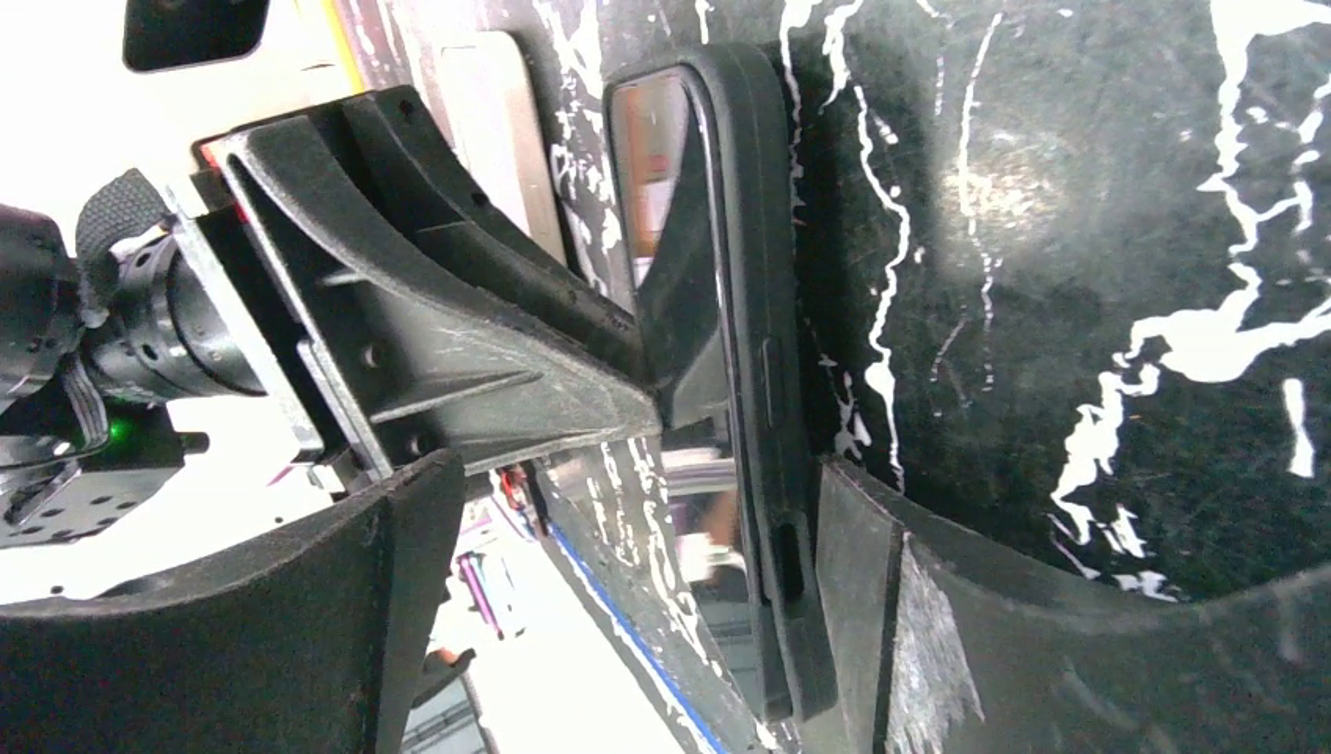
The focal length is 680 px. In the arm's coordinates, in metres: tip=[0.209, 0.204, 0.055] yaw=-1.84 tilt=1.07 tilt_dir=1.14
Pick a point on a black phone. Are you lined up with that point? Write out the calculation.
Black phone: at (696, 124)
Spot straight below the gripper: (781, 401)
Error right in the picture: about -0.013 m
Error up in the picture: about 0.066 m
Picture right, in the arm's axes = (cos(yaw), sin(yaw)) = (cos(-1.84), sin(-1.84)) = (-0.266, -0.964)
Picture up, in the arm's axes = (-sin(yaw), cos(yaw)) = (0.964, -0.266)
Move = error right * picture right + error up * picture up = -0.013 * (-0.266, -0.964) + 0.066 * (0.964, -0.266) = (0.067, -0.005) m
Target = tip + move = (0.209, 0.204) + (0.067, -0.005) = (0.276, 0.199) m
Distance to move = sqrt(0.067^2 + (-0.005)^2) = 0.067 m
Lined up (within 0.02 m)? 0.067 >= 0.02, so no
